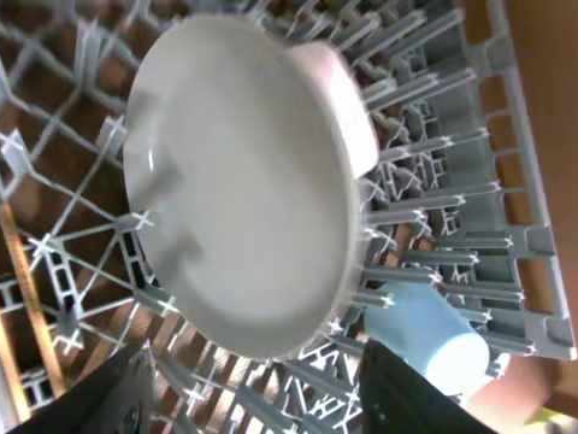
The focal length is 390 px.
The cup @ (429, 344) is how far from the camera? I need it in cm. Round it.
I'd estimate 32 cm.
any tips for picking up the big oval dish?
Grip it by the rim and lift it clear of the prongs before moving it sideways.
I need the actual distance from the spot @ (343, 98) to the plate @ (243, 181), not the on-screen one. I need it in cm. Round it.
Close to 9 cm.
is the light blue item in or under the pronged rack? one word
In
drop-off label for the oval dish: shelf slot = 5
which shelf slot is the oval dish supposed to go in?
It should go in shelf slot 5.
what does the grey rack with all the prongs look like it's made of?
Grey plastic or coated wire
